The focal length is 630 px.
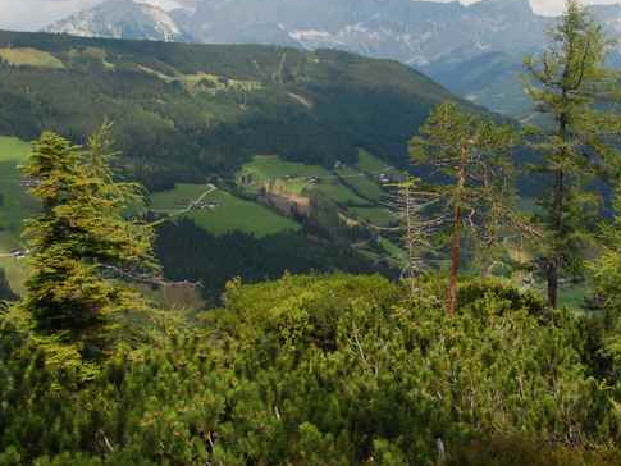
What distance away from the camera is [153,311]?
21626mm

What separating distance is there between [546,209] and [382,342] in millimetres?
15917

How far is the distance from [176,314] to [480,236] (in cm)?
1172

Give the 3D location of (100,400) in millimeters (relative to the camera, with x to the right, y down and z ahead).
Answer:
(-3878, 3098, 11876)

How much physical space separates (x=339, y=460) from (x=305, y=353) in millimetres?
6921

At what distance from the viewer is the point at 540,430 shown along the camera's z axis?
10.3 meters

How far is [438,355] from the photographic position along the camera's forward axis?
15.0 metres

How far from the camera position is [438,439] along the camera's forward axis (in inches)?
372

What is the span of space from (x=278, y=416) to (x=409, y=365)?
4.06 m

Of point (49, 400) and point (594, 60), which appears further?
point (594, 60)

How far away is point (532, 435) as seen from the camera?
9737 mm

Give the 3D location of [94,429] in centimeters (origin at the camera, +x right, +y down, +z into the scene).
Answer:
(-358, 327, 1064)

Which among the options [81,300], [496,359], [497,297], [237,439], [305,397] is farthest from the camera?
[497,297]

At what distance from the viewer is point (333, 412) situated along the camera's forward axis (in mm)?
10819

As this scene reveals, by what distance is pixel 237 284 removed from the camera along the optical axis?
2987 centimetres

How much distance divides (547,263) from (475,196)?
6588mm

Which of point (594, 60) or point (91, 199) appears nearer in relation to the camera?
point (91, 199)

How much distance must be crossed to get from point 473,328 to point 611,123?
13471 millimetres

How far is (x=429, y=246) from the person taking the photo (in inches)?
970

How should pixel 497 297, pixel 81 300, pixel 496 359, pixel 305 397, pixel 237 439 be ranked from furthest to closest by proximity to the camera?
1. pixel 497 297
2. pixel 81 300
3. pixel 496 359
4. pixel 305 397
5. pixel 237 439

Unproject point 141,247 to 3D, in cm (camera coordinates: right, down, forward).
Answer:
(-537, 48, 2047)

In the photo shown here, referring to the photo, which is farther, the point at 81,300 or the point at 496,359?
the point at 81,300

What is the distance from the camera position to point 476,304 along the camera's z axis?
20.8 m
